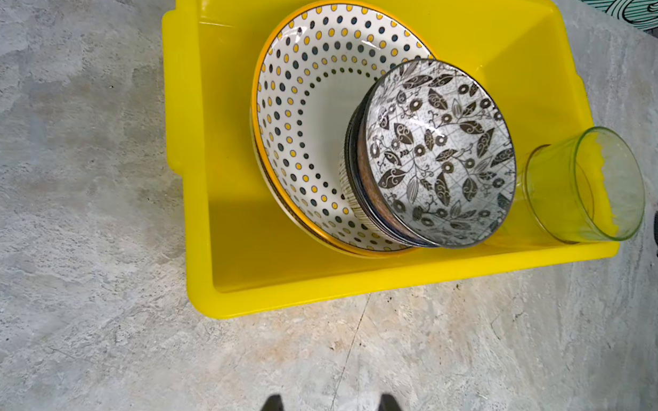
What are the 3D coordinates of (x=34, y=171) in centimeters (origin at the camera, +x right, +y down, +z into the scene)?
(-20.4, -2.3, 25.0)

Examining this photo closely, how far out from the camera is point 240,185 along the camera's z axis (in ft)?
0.97

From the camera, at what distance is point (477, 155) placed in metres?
0.27

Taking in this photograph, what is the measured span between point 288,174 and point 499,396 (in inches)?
11.57

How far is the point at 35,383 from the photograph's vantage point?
0.23 meters

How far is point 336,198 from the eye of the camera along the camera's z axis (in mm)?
293

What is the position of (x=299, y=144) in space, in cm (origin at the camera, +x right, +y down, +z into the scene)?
(-2.4, -4.6, 29.0)

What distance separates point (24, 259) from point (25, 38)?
0.15 meters

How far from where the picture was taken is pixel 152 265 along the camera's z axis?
0.27 metres

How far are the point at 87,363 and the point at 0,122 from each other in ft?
0.54

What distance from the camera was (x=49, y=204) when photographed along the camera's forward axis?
249 mm

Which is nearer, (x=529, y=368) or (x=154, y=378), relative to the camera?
(x=154, y=378)

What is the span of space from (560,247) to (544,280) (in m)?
0.14

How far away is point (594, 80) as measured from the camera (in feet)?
1.77

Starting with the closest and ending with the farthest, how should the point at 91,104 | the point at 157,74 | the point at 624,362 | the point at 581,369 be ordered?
1. the point at 91,104
2. the point at 157,74
3. the point at 581,369
4. the point at 624,362

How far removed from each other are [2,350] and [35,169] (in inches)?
4.35

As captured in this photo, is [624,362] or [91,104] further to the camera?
[624,362]

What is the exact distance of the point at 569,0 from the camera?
56.0 cm

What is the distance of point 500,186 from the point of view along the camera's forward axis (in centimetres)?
24.9

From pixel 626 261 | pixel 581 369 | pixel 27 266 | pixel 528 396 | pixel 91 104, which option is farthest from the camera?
pixel 626 261

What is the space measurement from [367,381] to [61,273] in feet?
0.80

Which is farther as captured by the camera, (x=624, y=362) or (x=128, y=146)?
(x=624, y=362)

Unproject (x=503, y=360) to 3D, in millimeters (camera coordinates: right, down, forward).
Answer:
(178, 148, 368)
